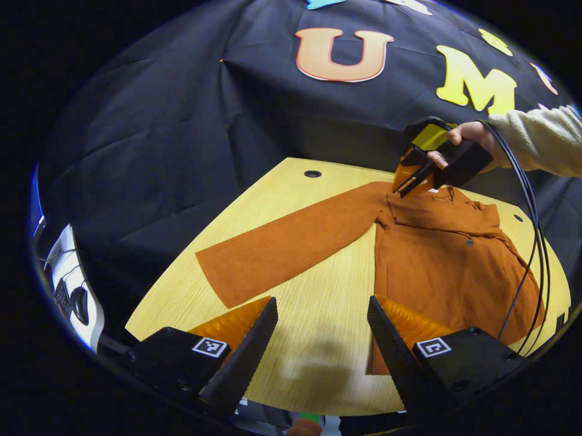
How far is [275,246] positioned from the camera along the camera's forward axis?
12.46 inches

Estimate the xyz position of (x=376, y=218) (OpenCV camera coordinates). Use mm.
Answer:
(175, 2, 373)

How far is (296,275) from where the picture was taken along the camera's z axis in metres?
0.266

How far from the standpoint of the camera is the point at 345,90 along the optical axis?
0.436 meters

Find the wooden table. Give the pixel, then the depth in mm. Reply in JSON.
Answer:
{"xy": [315, 351], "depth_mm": 168}

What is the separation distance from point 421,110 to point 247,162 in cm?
62.4

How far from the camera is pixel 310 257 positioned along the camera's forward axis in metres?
0.295

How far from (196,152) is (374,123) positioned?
0.594 m

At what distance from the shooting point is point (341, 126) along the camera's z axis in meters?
0.530

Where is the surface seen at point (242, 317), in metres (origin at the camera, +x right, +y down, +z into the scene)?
(-0.035, 0.073, 0.110)

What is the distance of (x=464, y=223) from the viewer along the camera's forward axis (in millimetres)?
324

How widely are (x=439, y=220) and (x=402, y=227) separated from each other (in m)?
0.113

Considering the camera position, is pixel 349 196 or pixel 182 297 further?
pixel 349 196

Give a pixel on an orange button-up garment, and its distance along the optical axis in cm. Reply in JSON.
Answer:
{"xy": [449, 260], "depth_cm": 25.0}

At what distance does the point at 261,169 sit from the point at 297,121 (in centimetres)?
25.0

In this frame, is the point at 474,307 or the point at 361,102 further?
the point at 361,102

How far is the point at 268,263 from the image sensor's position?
0.284 meters

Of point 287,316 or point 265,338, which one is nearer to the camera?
point 265,338

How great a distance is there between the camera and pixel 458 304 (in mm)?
176

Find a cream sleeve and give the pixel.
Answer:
(547, 143)
